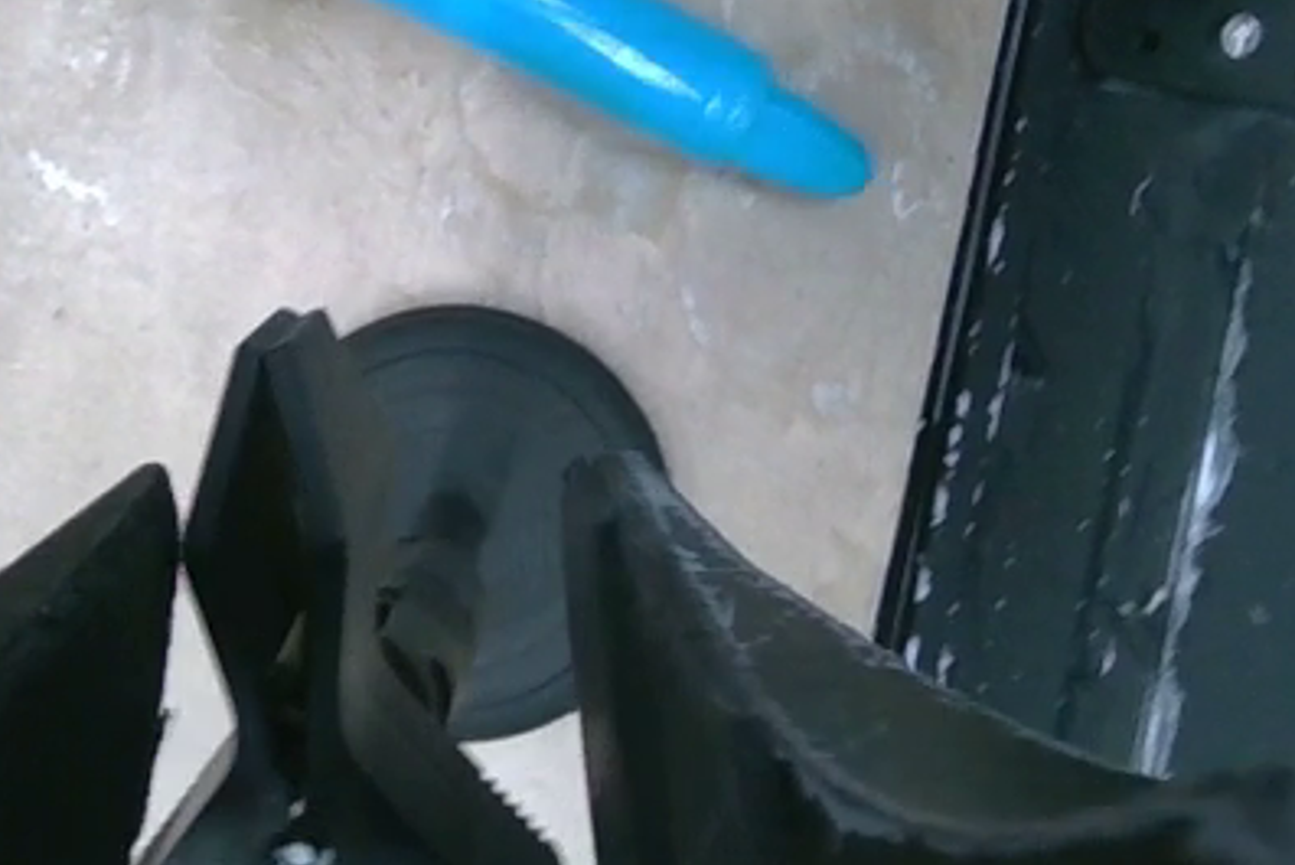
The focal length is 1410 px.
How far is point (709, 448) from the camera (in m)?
0.36
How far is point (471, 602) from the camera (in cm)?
35.1
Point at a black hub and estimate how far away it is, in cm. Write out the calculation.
Position in the image: (500, 403)
Endpoints: (486, 306), (564, 714)
Size in pixels = √((564 − 486)² + (714 − 306)²) = 415 px
Physical size ≈ 10.5 cm
Distance = focal length × physical size ÷ size in pixels = 1410 × 10.5 ÷ 415 = 35.7 cm
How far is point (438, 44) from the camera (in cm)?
37.1
